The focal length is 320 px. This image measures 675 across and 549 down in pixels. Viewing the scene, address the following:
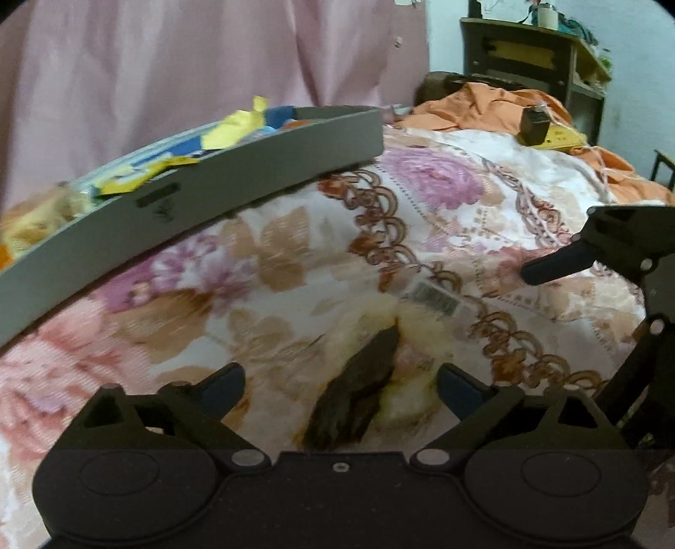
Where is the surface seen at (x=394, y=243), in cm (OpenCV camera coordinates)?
(4.1, -3.7, 24.0)

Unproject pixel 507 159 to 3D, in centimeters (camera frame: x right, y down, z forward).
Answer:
(26.0, -20.6, 41.4)

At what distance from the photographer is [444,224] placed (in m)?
0.248

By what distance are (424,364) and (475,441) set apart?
97mm

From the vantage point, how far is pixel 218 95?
0.398 m

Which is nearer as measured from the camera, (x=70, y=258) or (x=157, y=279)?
(x=70, y=258)

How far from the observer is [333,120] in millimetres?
180

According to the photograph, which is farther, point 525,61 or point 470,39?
point 470,39

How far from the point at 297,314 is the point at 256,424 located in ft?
0.247

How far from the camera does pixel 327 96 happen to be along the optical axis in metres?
0.506

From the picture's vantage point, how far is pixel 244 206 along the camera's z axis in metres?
0.183

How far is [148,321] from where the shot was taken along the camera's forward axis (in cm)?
15.5

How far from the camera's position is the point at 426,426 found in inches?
5.98

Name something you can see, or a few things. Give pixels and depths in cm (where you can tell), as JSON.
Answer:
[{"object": "grey tray", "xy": [262, 169], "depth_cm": 17.0}, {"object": "clear-wrapped dark snack", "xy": [359, 401]}]

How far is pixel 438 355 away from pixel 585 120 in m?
2.072

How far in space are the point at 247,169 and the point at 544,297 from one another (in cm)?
22.3

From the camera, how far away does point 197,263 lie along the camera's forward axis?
164 mm

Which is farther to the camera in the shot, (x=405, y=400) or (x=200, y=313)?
(x=200, y=313)
